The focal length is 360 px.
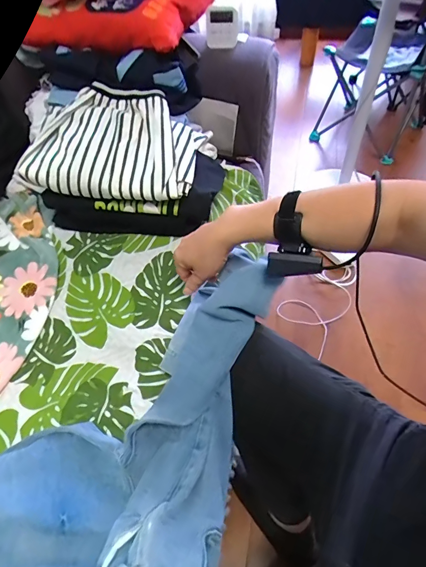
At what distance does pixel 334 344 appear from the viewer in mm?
1107

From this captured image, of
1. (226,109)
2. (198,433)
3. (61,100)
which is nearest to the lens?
(198,433)

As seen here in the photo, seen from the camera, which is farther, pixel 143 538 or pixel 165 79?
pixel 165 79

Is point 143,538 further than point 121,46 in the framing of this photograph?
No

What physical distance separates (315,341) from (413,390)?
30.0cm

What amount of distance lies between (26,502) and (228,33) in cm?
98.2

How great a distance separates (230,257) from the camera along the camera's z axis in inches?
22.64

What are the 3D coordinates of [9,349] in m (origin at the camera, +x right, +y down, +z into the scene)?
(-0.353, 0.115, 0.626)

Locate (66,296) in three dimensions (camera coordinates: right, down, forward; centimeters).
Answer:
(-27.5, 2.4, 67.8)

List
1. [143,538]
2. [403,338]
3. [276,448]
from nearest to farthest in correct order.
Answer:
[143,538] → [276,448] → [403,338]

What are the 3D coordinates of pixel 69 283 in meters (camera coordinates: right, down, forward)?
(-0.274, 0.000, 0.688)

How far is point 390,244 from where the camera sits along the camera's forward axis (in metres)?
0.414

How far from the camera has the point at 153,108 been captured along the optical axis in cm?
66.3

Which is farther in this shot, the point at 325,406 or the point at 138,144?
the point at 138,144

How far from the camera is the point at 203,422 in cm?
52.1

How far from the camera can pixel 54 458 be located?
507 millimetres

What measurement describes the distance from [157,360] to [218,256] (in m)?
0.211

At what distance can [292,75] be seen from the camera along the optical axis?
7.099ft

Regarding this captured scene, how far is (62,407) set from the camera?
58.1 centimetres

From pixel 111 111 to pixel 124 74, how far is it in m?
0.088

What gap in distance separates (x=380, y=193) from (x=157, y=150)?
1.317 ft

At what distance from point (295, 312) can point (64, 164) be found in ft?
2.736

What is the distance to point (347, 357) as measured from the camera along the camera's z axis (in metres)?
1.102
